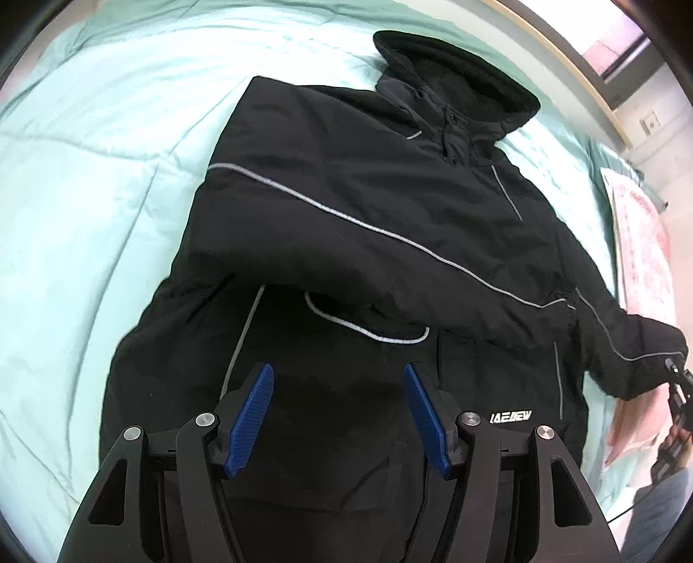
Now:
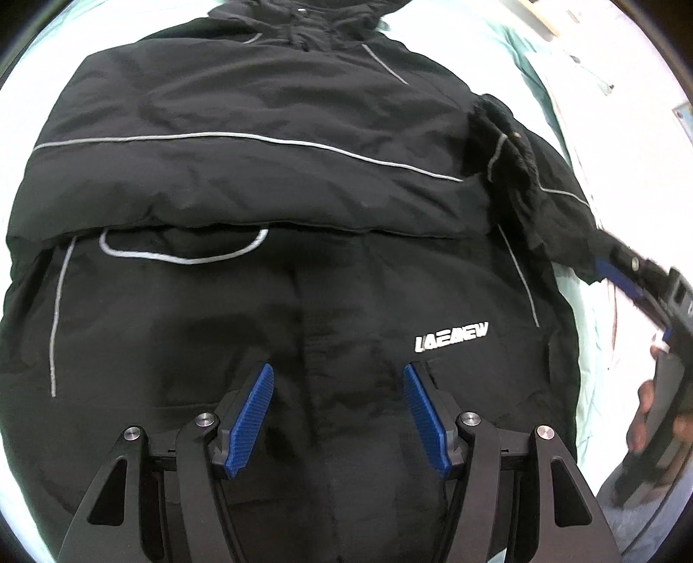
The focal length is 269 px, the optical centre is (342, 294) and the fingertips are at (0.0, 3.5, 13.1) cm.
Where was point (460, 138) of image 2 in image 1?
[546, 272]
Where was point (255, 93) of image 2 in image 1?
[425, 205]
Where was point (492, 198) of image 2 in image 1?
[557, 323]
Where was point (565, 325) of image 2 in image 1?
[579, 421]
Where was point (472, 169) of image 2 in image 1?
[549, 299]
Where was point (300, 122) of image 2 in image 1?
[454, 245]
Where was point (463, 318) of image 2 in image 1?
[519, 405]
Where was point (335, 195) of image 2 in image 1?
[477, 318]
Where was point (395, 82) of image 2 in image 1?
[512, 216]
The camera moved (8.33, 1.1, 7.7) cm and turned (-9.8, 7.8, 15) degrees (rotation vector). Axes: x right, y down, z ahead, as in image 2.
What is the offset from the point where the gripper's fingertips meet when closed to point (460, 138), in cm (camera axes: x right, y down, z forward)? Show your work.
Match in image 1: (546, 272)
Lens distortion: too large to triangulate
Depth by eye ~ 20.1 cm
Right of the camera ~ 11.0 cm
Down from the camera ~ -14.6 cm
Offset = (right, down, depth) - fingertips = (11.0, -14.6, 20.1) - (0.0, 3.5, 13.1) = (11.0, -18.1, 7.0) cm
Between the fingers? no
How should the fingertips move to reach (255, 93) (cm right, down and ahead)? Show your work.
Match in image 1: (425, 205)
Lens distortion: too large to triangulate
Depth by eye ~ 14.9 cm
Right of the camera ~ -6.4 cm
Down from the camera ~ -14.9 cm
Offset = (right, down, depth) - fingertips = (-6.4, -14.9, 14.9) - (0.0, 3.5, 13.1) = (-6.4, -18.4, 1.8) cm
Between the fingers? no
